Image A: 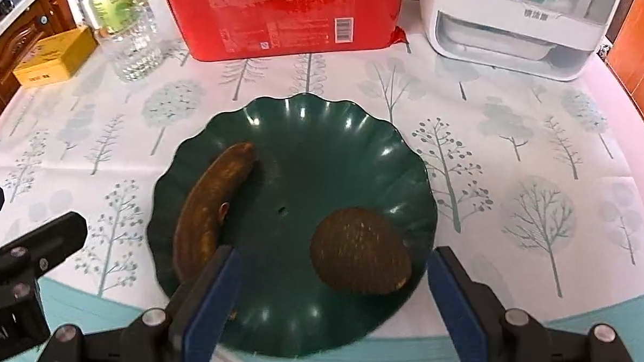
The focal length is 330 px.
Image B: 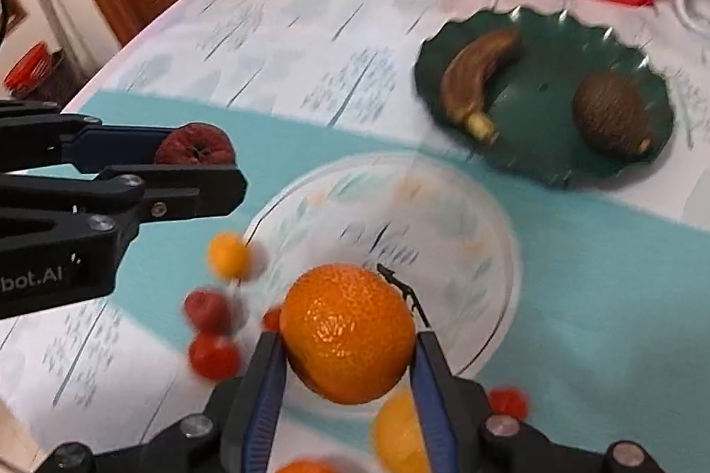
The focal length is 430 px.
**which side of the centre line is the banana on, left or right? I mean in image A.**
left

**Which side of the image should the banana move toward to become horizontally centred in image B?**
left

